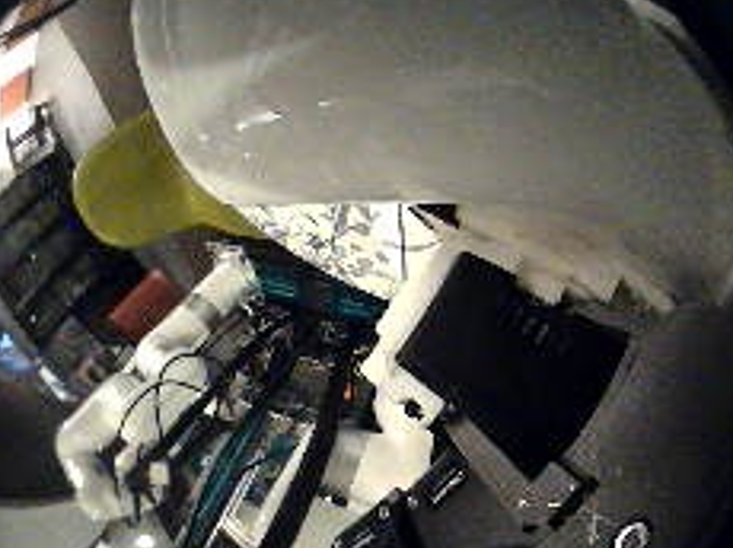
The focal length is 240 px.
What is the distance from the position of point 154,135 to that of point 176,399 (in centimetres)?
81.6

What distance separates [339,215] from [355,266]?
79 mm

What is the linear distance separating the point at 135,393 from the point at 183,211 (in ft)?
2.547

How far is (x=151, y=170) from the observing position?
1.989ft

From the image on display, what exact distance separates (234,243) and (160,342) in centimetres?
27.0

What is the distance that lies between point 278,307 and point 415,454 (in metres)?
0.487

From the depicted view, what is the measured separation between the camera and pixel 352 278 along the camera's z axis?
1.199 feet

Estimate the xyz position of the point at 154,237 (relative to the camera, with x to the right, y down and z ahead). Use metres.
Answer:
(-0.775, -0.159, 0.698)

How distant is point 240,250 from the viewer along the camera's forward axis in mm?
503

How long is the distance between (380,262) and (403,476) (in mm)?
277

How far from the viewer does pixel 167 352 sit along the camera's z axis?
0.342 metres

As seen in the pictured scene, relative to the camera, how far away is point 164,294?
2.108 metres

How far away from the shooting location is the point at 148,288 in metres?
1.956

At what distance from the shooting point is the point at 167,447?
227mm

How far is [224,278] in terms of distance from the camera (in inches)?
19.72

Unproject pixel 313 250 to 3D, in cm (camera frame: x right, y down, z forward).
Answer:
(-7.7, -3.6, 35.4)

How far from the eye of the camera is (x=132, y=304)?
1.772 metres

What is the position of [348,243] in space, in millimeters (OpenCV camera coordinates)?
(-23, -41, 328)

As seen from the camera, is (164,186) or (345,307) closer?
(345,307)
